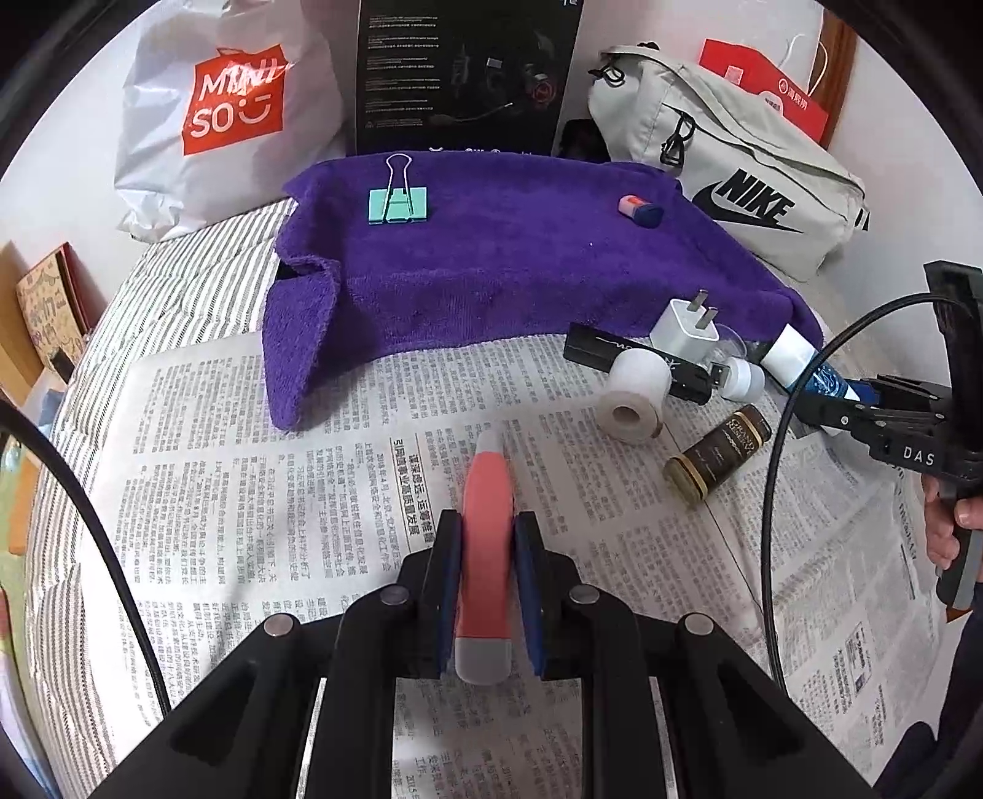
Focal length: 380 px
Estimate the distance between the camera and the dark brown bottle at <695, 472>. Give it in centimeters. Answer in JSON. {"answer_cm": 13.8}
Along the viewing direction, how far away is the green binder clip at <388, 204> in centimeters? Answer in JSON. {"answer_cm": 22.6}
